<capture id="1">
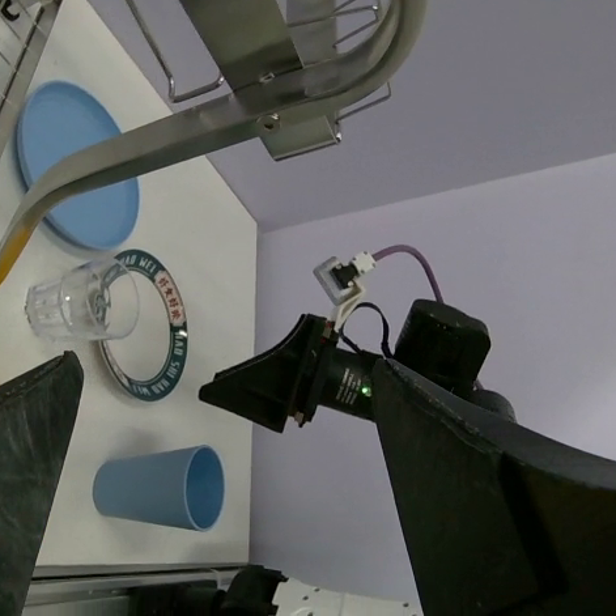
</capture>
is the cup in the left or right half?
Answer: left
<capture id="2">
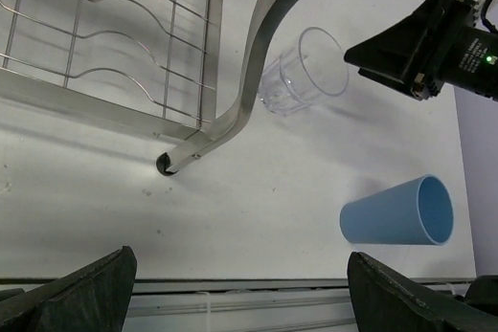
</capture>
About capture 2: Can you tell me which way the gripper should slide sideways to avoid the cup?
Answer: left
